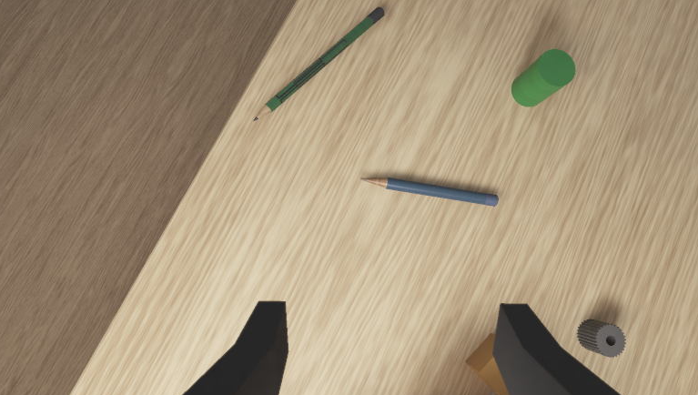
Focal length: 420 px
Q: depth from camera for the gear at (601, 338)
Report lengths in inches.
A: 12 inches
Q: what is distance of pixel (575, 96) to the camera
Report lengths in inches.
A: 14 inches
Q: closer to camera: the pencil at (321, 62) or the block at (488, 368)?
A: the block
